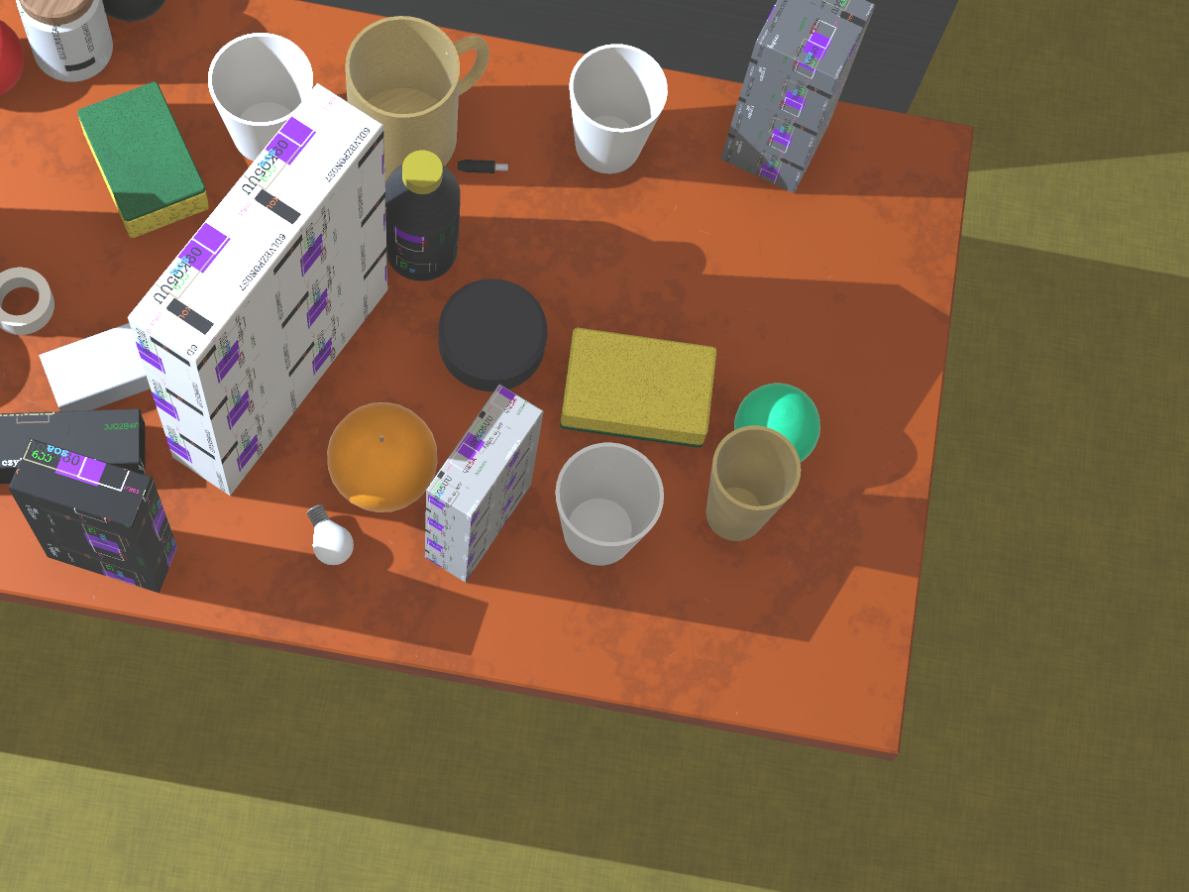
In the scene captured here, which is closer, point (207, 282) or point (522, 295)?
point (207, 282)

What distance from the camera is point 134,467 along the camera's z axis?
5.407 feet

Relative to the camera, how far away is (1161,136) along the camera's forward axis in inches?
99.95

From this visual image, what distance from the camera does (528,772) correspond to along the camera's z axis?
88.16 inches

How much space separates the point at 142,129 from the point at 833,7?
551 mm

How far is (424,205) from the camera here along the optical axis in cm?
163.8

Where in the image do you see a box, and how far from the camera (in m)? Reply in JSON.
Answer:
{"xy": [482, 483], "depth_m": 1.516}

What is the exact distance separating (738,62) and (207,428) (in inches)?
37.50

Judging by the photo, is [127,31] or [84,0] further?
[127,31]

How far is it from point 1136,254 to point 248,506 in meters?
1.229

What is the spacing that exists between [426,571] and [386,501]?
72 millimetres

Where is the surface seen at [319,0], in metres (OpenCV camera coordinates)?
(-0.292, -0.473, 2.317)

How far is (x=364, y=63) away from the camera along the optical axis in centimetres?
172.8

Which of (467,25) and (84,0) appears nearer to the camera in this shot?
(84,0)

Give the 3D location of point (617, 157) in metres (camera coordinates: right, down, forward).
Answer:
(0.019, -0.232, 1.752)

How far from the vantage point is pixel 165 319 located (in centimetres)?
141.3

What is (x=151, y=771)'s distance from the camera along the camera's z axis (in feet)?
7.248

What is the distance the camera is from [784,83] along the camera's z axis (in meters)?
1.652
